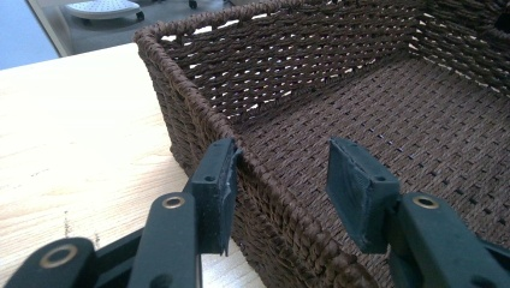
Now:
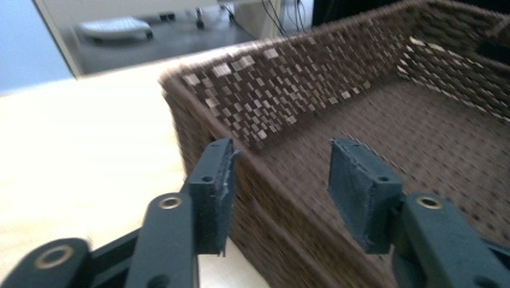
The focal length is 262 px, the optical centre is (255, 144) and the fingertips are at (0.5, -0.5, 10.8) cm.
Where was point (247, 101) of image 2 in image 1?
[236, 71]
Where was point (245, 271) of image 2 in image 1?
[242, 267]
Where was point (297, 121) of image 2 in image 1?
[291, 93]
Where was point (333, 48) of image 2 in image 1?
[334, 17]
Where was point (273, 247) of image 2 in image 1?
[266, 243]
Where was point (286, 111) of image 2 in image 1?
[280, 84]
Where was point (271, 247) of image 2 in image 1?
[264, 243]
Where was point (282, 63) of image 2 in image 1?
[275, 30]
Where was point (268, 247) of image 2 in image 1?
[262, 242]
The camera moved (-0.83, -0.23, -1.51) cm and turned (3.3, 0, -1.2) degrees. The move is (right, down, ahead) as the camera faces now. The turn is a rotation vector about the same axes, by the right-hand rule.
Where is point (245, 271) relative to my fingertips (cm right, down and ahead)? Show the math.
In image 1: (242, 267)
Lens distortion: small, but the parallax is too slight for a reliable depth
Depth ≈ 20.7 cm
Right of the camera ≈ -0.8 cm
Down from the camera ≈ 10.2 cm
From the fingertips = (right, down, depth) − fingertips = (-0.8, 10.2, 20.7) − (0.5, -0.5, 10.8) = (-1.3, 10.7, 9.9) cm
Would closing now pinch that exact spot? no
